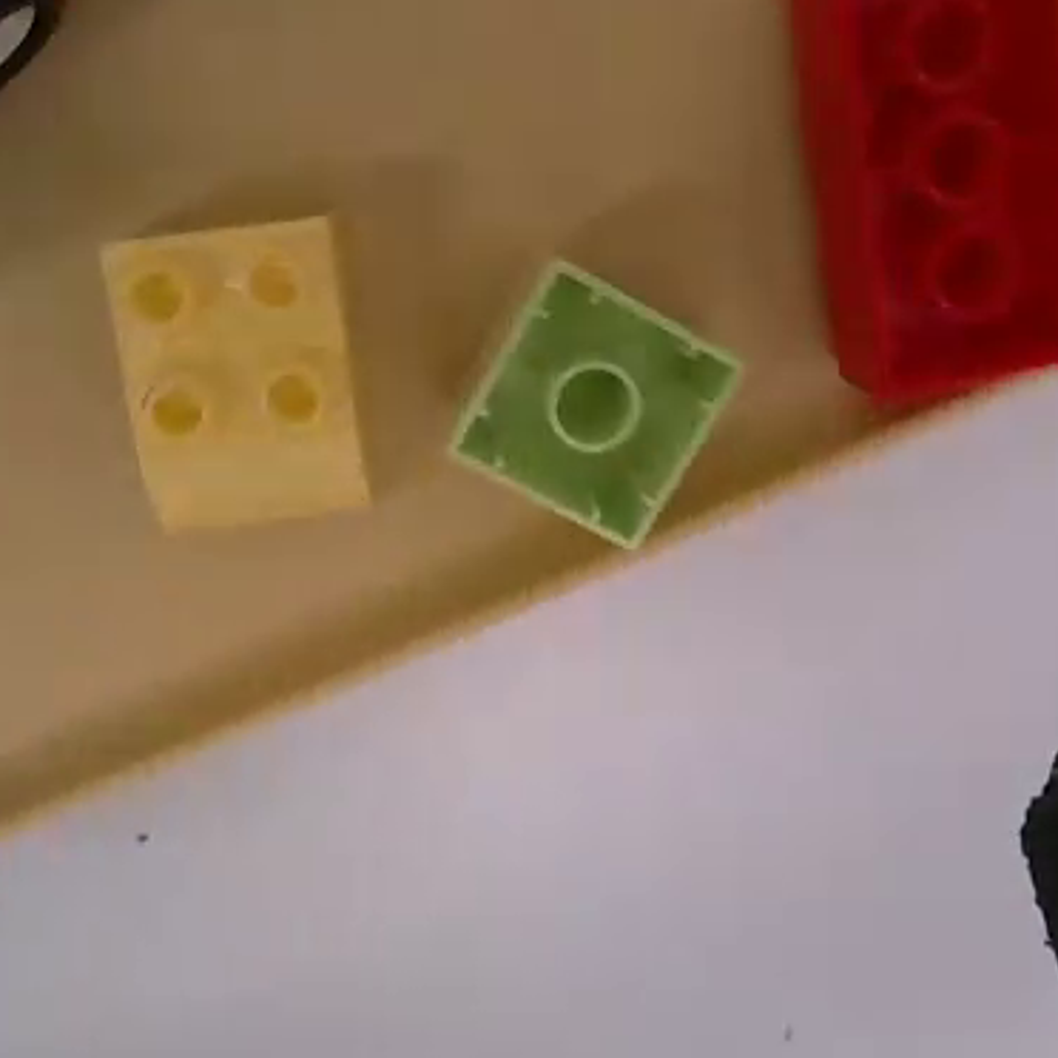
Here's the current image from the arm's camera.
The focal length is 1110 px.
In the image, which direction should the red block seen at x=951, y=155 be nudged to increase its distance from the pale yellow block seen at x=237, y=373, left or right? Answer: right
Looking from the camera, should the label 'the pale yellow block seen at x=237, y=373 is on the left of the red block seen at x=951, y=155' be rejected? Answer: no
